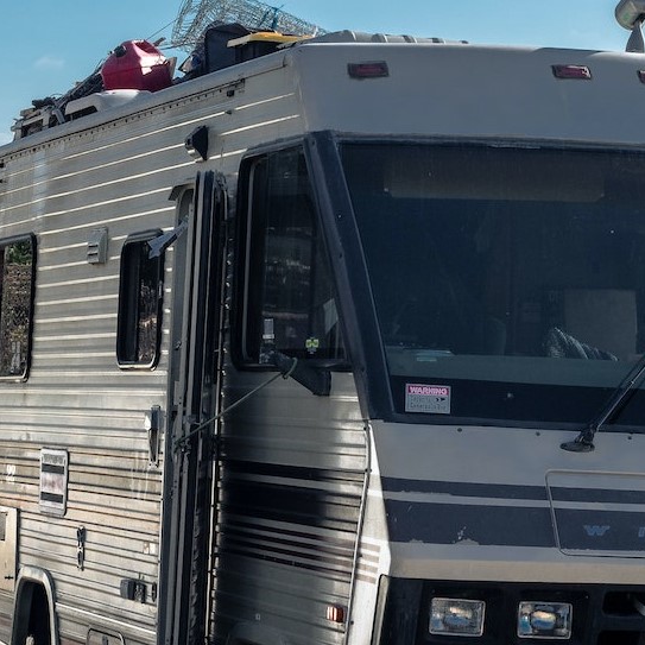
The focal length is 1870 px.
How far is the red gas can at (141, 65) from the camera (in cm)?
851.6
